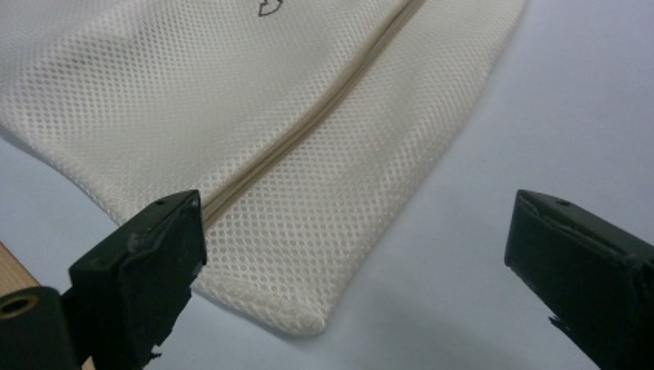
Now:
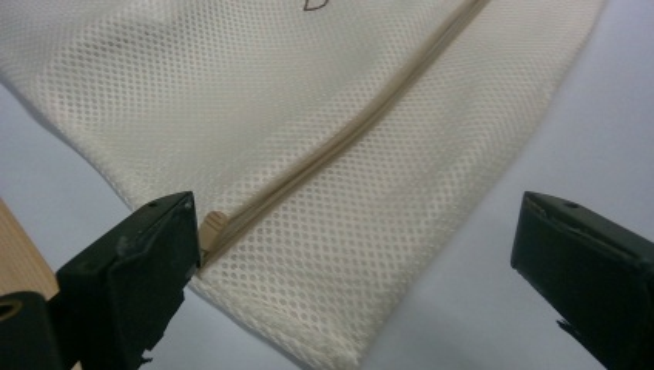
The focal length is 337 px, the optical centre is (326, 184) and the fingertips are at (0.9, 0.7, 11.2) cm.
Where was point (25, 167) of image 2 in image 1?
out of view
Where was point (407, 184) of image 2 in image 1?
[362, 162]
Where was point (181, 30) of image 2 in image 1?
[142, 43]
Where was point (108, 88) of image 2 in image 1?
[76, 103]
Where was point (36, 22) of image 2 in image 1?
out of view
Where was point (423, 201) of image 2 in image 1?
[376, 175]
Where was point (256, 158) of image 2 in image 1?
[221, 152]
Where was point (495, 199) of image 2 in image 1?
[443, 169]
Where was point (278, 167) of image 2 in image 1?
[241, 158]
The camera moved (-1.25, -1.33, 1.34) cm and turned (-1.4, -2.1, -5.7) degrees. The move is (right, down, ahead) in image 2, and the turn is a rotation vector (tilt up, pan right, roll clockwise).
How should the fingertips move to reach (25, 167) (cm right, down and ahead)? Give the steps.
In image 1: out of view, so can't triangulate
Depth by eye ≈ 18.0 cm
Right of the camera ≈ -16.3 cm
Down from the camera ≈ -0.9 cm
From the fingertips = (right, down, depth) − fingertips = (-16.3, -0.9, 18.0) − (0.9, 0.7, 11.2) = (-17.2, -1.6, 6.8) cm
Is that point where the fingertips would close? no
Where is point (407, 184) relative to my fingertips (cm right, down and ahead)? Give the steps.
In image 1: (362, 162)
Lens distortion: small
Corrected for the turn = (362, 162) rotated by (1.4, 2.1, 5.7) degrees = (377, 158)
Disparity in x = 377 − 407 = -30 px
Pixels from centre = 377 − 326 = 51 px
Depth = (focal length × move right − pixels from centre × move ahead) / disparity = (337 × (-1.25) − 51 × 1.34) / (-30) = (-421.25 − 68.34) / (-30) = -489.59 / (-30) = 16.3 cm
Right of the camera = (x − centre x) × depth / focal length = (407 − 326) × 16.3 / 337 = 3.9 cm
Down from the camera = (y − centre y) × depth / focal length = (184 − 184) × 16.3 / 337 = 0.0 cm
From the fingertips = (right, down, depth) − fingertips = (3.9, 0.0, 16.3) − (0.9, 0.7, 11.2) = (3.0, -0.7, 5.1) cm
Is that point where the fingertips would close? no
